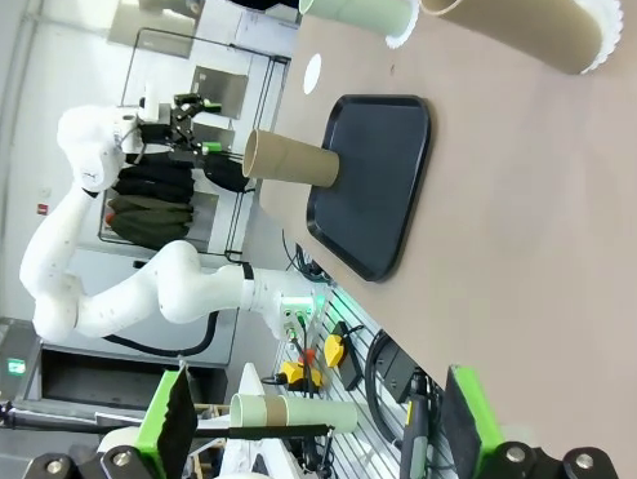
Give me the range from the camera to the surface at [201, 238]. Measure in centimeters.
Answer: 460
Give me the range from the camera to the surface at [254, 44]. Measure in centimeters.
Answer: 404
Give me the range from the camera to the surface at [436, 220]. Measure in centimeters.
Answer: 55
